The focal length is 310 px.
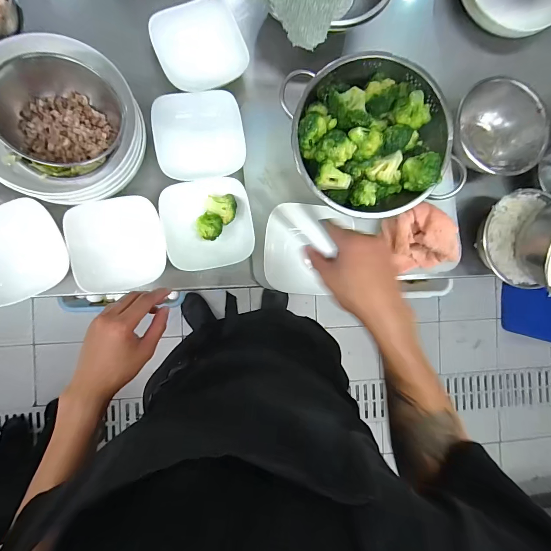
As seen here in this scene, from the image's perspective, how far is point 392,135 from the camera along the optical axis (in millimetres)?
454

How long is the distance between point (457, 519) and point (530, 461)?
7.026ft

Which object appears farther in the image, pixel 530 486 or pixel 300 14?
pixel 530 486

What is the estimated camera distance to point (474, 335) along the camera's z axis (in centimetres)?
167.4

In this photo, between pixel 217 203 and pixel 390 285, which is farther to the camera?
pixel 217 203

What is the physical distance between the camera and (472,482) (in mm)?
306

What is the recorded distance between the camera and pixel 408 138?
1.509 ft

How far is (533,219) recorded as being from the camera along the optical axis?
1.814ft

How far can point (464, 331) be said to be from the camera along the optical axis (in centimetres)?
168.0

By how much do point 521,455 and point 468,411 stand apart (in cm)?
39.2

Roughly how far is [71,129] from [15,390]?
1.447 metres

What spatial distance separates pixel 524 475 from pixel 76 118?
2.394m

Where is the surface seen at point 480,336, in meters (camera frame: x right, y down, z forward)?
(1.054, 0.311, 1.672)

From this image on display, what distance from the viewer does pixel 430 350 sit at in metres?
1.628

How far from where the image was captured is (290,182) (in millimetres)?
564

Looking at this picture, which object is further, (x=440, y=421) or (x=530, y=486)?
(x=530, y=486)

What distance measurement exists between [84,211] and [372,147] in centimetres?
45.5

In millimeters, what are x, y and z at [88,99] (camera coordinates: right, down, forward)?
(-275, -260, 440)

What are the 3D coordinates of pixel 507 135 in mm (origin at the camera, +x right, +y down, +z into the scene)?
(455, -277, 624)

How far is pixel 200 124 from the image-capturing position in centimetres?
51.0

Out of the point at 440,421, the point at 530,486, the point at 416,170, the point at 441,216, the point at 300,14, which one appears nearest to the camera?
the point at 300,14

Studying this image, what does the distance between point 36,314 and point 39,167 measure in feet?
4.081

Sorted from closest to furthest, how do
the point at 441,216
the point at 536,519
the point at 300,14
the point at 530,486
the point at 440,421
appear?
the point at 300,14 < the point at 536,519 < the point at 440,421 < the point at 441,216 < the point at 530,486
